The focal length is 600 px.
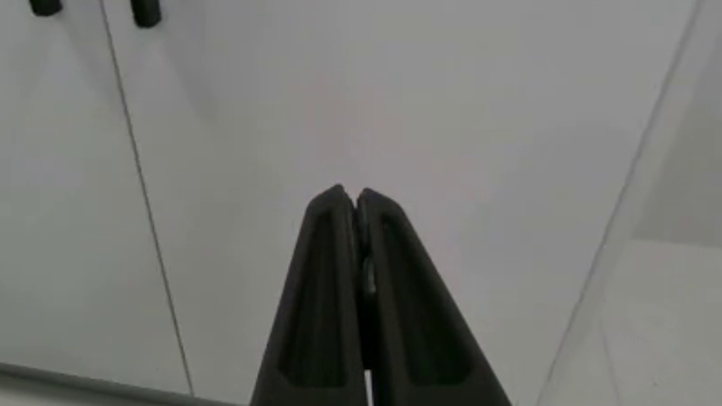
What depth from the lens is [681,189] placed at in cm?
53.5

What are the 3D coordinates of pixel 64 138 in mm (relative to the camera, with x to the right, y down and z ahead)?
(-267, -58, 510)

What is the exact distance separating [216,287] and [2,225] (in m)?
0.234

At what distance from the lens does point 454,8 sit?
403 mm

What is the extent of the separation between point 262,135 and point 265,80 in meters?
0.050

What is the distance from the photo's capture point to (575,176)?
0.478 m

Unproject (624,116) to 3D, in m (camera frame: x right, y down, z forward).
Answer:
(0.187, -0.061, 0.439)

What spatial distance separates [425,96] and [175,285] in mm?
343

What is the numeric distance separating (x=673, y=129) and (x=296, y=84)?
0.283 m

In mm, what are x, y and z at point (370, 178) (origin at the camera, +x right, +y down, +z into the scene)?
(7, -20, 497)

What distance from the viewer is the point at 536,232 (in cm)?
51.9

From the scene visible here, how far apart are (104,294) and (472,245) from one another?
16.02 inches

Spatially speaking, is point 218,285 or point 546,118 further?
point 218,285

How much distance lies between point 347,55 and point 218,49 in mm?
96

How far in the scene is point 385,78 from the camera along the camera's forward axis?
440mm

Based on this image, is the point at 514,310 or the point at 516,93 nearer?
the point at 516,93

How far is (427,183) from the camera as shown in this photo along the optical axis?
1.629 ft

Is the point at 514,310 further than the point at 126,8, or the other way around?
the point at 514,310

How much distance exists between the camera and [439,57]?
1.394ft

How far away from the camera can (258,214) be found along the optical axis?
0.533 meters

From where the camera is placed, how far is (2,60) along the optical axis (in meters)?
0.465
